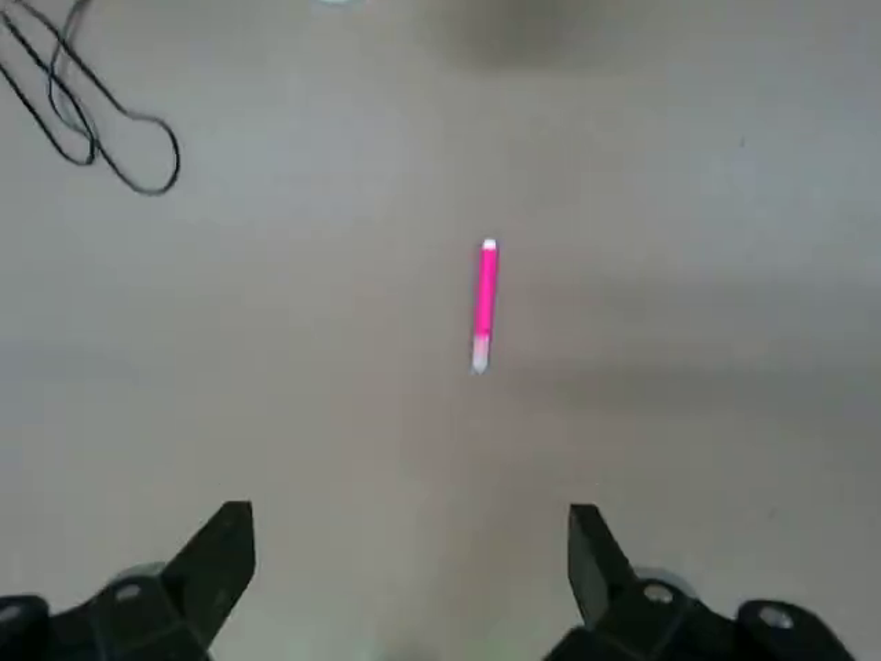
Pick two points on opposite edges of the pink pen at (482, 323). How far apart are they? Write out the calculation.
Physical span ≈ 14.2 cm
Edges: (478, 374), (490, 238)
Span in pixels = √((490 - 478)² + (374 - 238)²) = 137 px
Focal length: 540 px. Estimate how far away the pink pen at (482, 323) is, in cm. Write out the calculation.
Depth = focal length × physical span / span in pixels = 540 × 14.2 / 137 = 56.0 cm
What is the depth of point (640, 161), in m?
0.523
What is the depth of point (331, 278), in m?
0.563
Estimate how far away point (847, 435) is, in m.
0.573
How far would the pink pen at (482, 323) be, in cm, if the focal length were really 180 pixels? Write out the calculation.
Depth = focal length × physical span / span in pixels = 180 × 14.2 / 137 = 18.7 cm
